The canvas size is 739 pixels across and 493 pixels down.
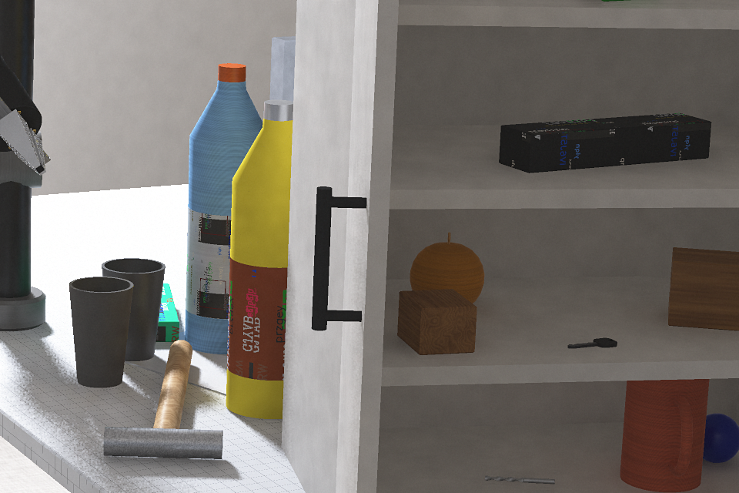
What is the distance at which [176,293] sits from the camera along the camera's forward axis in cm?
263.0

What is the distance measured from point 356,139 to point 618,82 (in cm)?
48.9

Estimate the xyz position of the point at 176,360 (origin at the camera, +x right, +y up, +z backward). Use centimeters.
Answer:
(-20.0, -11.8, -226.3)

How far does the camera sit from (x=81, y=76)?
233.25 inches

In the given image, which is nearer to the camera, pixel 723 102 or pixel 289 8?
pixel 723 102

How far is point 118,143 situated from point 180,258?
10.952 ft

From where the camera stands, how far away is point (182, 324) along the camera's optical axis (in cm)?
249.8

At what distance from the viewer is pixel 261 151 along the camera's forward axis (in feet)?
6.986

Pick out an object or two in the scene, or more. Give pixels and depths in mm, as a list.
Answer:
- box (603, 142): 1879 mm
- block (436, 322): 1827 mm

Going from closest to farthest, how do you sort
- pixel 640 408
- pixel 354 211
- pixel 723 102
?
pixel 354 211, pixel 640 408, pixel 723 102

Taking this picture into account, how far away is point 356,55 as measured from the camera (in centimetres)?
168.5

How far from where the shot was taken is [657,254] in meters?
2.128

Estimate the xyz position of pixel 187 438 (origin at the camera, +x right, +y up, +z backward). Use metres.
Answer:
(-0.169, -0.179, -2.034)

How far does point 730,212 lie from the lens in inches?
83.99

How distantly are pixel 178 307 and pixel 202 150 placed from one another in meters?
0.292

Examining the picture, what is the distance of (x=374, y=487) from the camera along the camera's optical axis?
1.567m

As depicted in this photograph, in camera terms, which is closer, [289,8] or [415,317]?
[415,317]

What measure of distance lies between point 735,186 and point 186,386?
0.657 m
